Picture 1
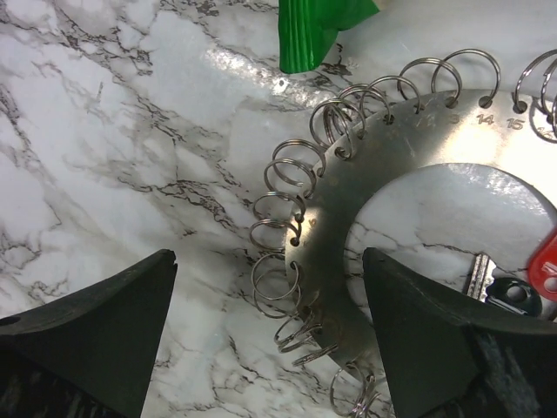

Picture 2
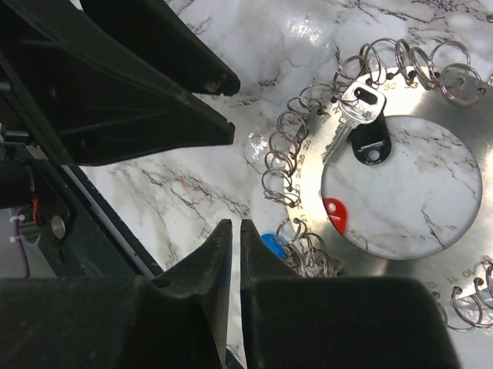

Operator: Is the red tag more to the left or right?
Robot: right
